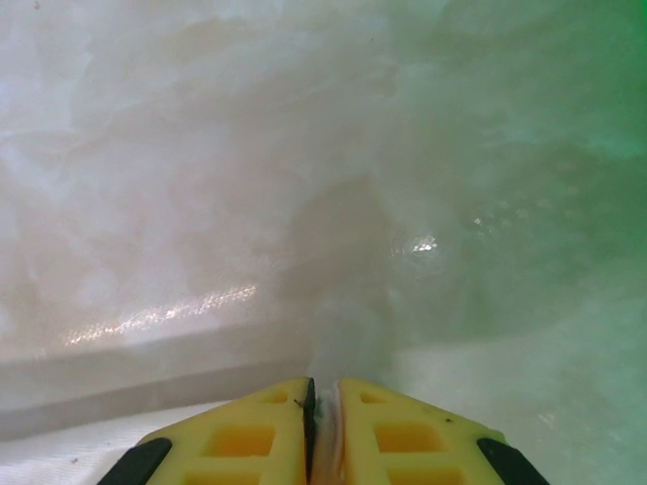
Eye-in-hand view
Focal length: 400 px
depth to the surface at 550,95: 0.095 metres
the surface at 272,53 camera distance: 0.098 metres
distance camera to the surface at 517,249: 0.100 metres
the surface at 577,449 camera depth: 0.105 metres
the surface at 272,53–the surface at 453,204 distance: 0.059 metres
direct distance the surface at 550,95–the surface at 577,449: 0.092 metres
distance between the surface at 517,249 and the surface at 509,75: 0.042 metres
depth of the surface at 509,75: 0.095 metres
